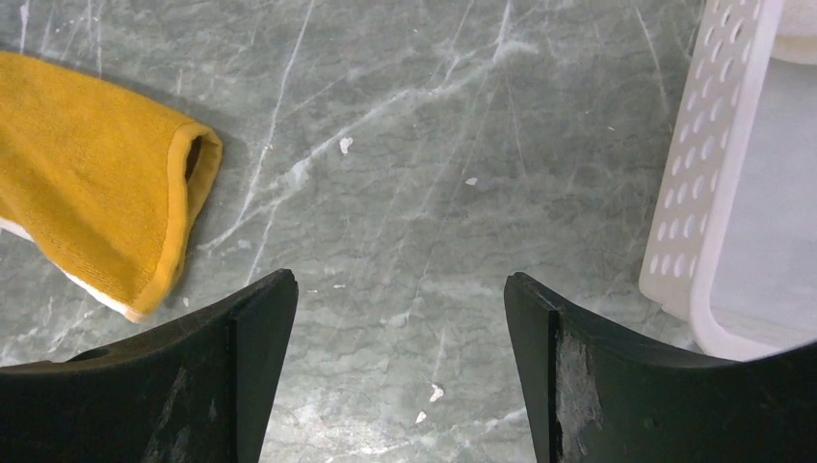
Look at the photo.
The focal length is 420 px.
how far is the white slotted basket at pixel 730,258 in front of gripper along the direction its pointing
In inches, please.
about 1.3 in
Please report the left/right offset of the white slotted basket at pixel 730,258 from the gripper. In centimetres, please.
15.3 cm to the right
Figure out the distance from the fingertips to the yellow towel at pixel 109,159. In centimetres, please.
about 23.3 cm
